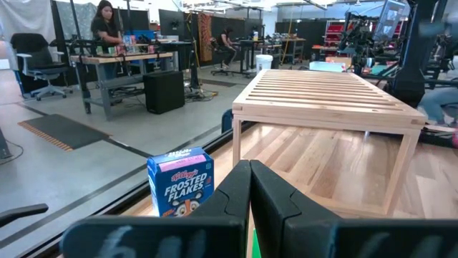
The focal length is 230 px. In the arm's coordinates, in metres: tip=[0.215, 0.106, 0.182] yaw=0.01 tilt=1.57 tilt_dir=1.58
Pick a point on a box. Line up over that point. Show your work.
Box: pixel (180, 169)
Spot straight below the gripper: below the picture
Error right in the picture ≈ -0.067 m
Error up in the picture ≈ 0.135 m
Picture right, in the arm's axes = (cos(yaw), sin(yaw)) = (cos(0.01), sin(0.01)) = (1.000, 0.010)
Picture up, in the arm's axes = (-sin(yaw), cos(yaw)) = (-0.010, 1.000)
Move = error right · picture right + error up · picture up = -0.067 · (1.000, 0.010) + 0.135 · (-0.010, 1.000) = (-0.068, 0.134) m
New position = tip + move = (0.215, 0.106) + (-0.068, 0.134) = (0.147, 0.240) m
Distance to move = √((-0.068)² + 0.134²) = 0.150 m
Lined up before moving (within 0.02 m)? 0.150 ≥ 0.02, so no
